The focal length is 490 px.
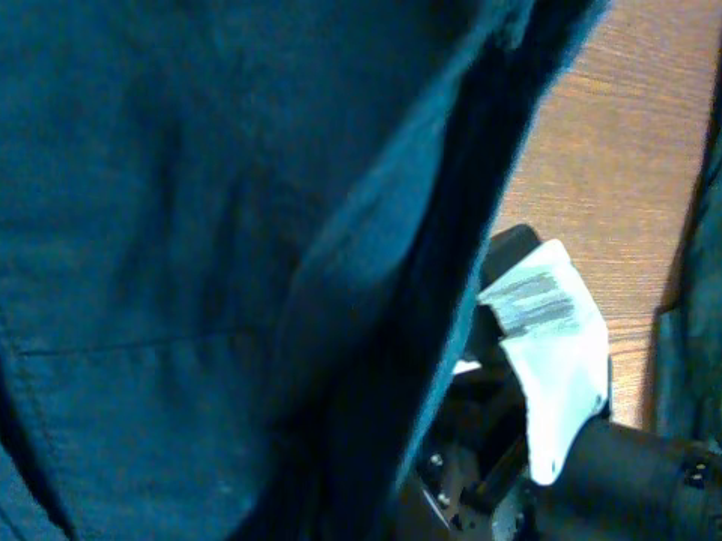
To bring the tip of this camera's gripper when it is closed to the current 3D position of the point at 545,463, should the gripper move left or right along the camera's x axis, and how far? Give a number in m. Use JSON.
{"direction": "right", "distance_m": 0.065}

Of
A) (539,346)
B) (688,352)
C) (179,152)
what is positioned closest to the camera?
(539,346)

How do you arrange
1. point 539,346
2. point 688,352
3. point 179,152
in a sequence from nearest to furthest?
1. point 539,346
2. point 179,152
3. point 688,352

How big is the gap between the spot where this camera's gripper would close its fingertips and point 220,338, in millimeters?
125

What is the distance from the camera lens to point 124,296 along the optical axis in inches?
7.57

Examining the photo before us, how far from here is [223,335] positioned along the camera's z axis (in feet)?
0.677

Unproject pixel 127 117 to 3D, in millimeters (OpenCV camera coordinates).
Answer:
(-90, -59, 185)

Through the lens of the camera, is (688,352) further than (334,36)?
Yes

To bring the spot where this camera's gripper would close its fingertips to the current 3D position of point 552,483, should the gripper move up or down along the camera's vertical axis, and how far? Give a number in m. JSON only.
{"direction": "down", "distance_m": 0.038}

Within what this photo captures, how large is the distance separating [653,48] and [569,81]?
8.2 centimetres

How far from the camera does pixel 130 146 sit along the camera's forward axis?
187 mm

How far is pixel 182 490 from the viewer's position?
20.8 cm

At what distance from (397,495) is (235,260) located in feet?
0.510

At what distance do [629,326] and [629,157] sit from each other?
0.394ft

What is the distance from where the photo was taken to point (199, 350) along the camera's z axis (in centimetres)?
20.4

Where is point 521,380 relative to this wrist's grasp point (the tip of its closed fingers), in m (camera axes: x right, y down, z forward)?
(0.055, 0.002, 0.062)

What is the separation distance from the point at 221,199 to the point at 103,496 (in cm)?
13.2

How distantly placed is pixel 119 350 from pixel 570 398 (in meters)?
0.170

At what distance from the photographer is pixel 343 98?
0.645 ft

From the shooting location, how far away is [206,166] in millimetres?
198

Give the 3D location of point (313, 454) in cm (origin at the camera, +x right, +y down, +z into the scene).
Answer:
(-0.8, 2.9, 7.7)

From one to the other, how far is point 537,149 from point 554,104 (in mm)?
30

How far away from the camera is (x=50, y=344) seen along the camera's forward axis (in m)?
0.183

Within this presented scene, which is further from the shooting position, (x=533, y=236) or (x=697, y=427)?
(x=697, y=427)

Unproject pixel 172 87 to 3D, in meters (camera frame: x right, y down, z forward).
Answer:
(-0.074, -0.072, 0.190)

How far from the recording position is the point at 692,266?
0.365 meters

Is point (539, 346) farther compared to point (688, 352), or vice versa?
point (688, 352)
